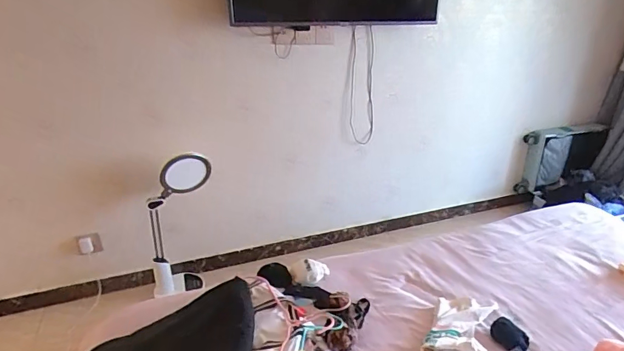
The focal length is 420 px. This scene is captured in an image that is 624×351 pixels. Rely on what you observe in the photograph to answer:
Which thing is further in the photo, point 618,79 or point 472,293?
point 618,79

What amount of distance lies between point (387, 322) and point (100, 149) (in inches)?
50.63

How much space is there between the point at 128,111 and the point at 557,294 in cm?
159.7

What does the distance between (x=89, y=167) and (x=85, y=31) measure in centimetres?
50.0

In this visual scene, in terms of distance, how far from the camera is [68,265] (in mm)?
1803

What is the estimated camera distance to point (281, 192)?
2.015m

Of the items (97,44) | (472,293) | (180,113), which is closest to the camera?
(472,293)

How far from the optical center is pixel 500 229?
139.9cm

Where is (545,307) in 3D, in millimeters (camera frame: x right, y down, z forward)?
(621, 351, 1031)

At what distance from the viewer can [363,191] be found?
209.0cm

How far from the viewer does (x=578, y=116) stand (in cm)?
227.4

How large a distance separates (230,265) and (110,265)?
1.533 ft

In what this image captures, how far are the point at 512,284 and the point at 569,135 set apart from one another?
54.63 inches

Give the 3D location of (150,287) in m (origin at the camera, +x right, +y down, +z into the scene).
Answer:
(-0.672, 0.482, 1.916)

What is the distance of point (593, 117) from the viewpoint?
2.223 metres

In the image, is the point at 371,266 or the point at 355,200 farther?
the point at 355,200

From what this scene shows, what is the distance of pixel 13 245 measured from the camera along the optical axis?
175.8 cm

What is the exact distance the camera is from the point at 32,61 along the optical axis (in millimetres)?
1594

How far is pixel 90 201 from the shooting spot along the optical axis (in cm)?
179.9

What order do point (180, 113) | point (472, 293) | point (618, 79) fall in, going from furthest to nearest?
point (618, 79), point (180, 113), point (472, 293)

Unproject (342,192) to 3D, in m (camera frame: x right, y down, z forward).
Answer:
(0.164, 0.085, 2.069)

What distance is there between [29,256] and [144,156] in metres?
0.564

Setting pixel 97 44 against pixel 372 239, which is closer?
pixel 97 44
